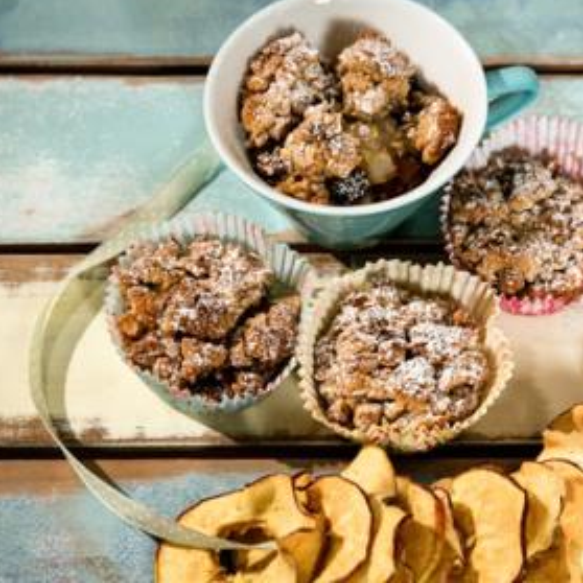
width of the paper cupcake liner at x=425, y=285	7.0 cm
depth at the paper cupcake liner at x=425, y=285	62.5 cm
